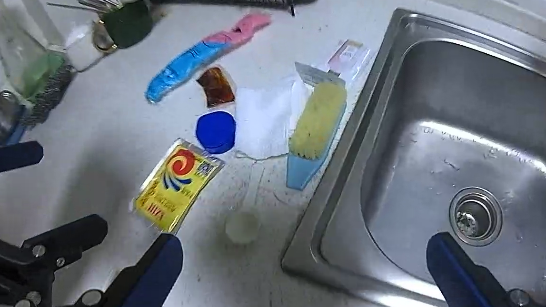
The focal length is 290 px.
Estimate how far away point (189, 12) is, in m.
0.468
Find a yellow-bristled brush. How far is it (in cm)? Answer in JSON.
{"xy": [317, 123], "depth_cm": 27.3}
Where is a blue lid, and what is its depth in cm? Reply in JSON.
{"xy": [216, 131], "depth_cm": 28.7}
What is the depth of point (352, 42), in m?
0.369
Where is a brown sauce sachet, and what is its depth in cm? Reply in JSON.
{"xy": [216, 85], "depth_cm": 33.7}
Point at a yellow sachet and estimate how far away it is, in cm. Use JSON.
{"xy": [177, 184], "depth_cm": 27.1}
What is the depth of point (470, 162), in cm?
46.4
